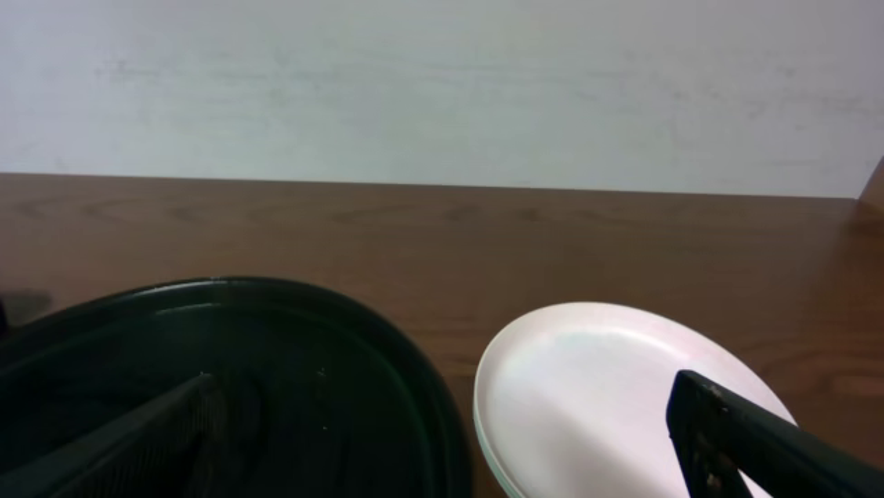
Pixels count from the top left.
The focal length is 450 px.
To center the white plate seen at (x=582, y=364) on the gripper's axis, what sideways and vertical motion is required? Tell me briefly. It's 10.3cm right and 14.1cm down.
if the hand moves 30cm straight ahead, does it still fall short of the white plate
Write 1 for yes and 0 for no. 0
